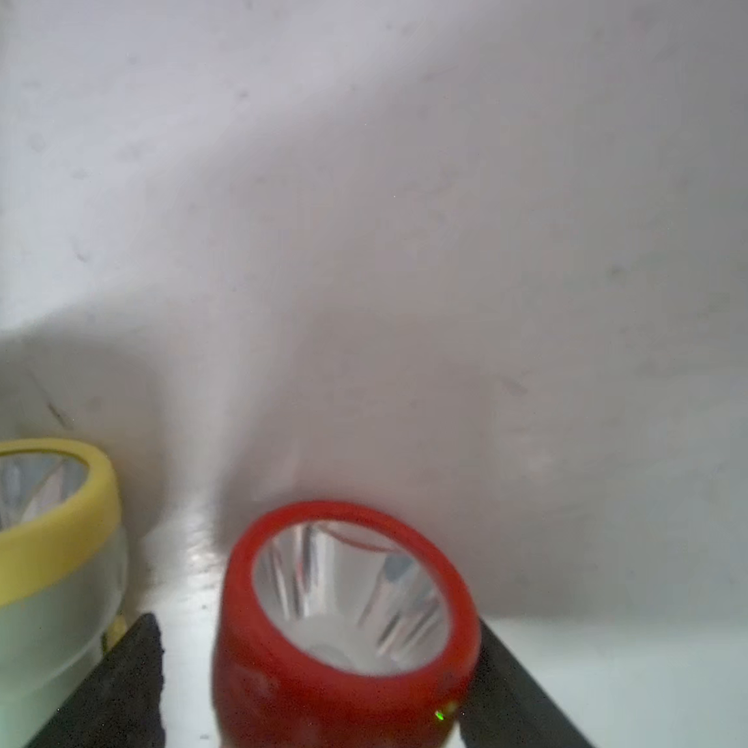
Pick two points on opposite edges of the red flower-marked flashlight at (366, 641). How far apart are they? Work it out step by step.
Real size ≈ 4.3 cm
Edge pixels: (216, 641), (479, 641)
Size in pixels = 479 - 216 = 263 px
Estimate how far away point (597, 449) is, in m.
0.089
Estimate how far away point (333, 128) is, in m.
0.081
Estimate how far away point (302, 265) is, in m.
0.088
